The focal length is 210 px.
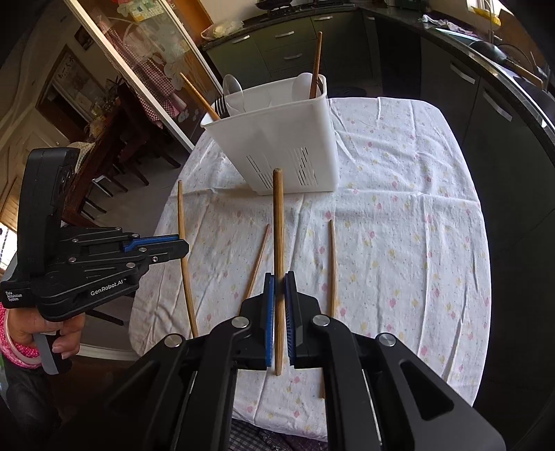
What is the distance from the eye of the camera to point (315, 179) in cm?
28.3

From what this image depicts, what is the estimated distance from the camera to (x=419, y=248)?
22.7cm

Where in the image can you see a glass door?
[138, 69]

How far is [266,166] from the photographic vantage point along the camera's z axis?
27.3 cm

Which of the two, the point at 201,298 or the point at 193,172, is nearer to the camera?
the point at 201,298

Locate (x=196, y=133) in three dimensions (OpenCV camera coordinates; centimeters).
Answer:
(-52.0, -62.9, 123.9)

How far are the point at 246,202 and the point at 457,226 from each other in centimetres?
33.0

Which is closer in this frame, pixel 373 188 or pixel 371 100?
pixel 373 188

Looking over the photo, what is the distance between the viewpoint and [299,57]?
1.32 metres

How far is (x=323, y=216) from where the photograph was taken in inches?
11.48

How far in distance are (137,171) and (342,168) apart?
2.19 m

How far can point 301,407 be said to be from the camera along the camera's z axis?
0.19 meters

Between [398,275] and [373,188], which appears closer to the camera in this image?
[398,275]

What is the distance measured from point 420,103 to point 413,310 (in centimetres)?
42.2

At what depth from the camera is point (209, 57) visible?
1.29 m

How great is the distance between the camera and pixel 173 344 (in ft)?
0.20

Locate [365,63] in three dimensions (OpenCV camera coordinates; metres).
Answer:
(0.760, -1.408, 1.287)

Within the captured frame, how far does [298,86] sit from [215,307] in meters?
0.31
